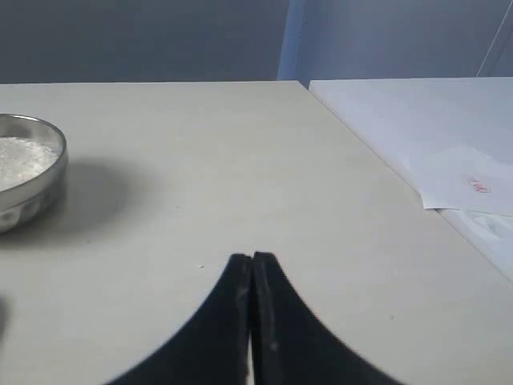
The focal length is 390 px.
**Tell me whether the bowl at 24,172 is left or right of the end effector.**
Left

**How far ahead of the fingertips is the bowl at 24,172, measured along the gripper's pointing direction?**
About 24 centimetres

